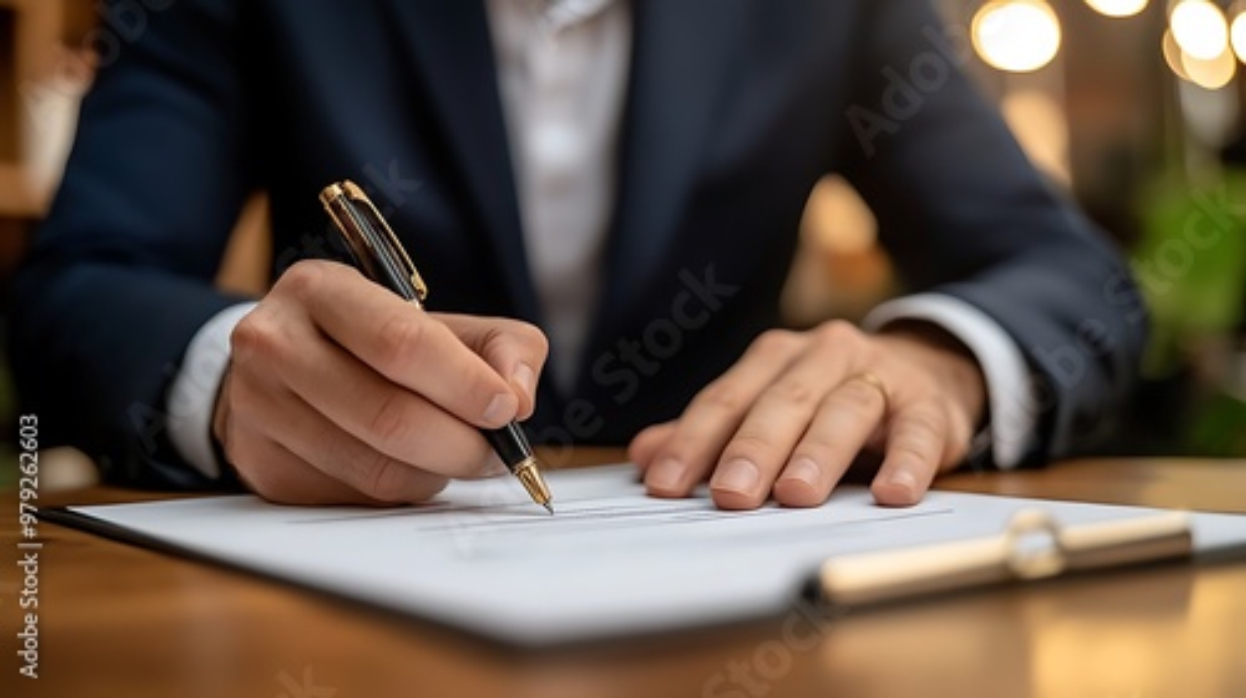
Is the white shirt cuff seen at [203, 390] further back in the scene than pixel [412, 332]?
Yes.
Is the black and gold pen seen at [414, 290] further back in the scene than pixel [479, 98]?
No.
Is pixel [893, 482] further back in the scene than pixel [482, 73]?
No.
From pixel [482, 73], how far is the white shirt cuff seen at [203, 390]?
The Euclidean distance from pixel [482, 73] to the white shirt cuff seen at [203, 390] measures 29.5 cm.
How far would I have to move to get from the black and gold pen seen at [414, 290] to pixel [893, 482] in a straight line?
Going straight from the black and gold pen seen at [414, 290] to pixel [893, 482] covers 17.1 cm.
